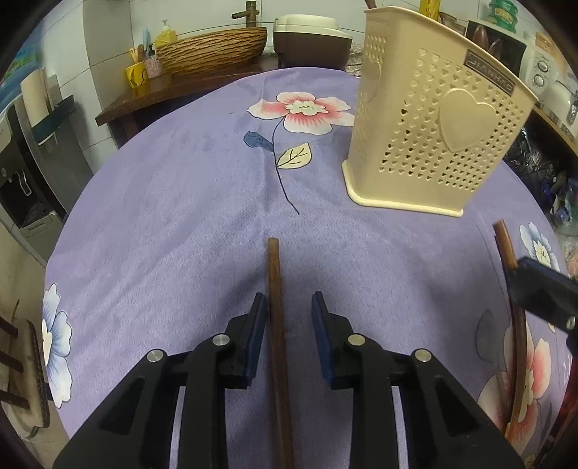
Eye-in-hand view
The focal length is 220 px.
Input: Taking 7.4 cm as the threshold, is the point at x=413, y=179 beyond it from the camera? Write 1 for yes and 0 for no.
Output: 1
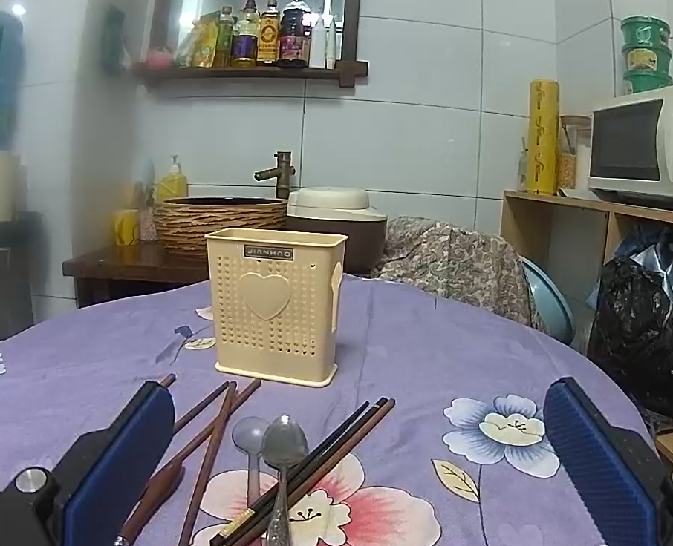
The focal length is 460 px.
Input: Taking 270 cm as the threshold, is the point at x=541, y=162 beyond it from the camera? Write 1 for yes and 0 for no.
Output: 0
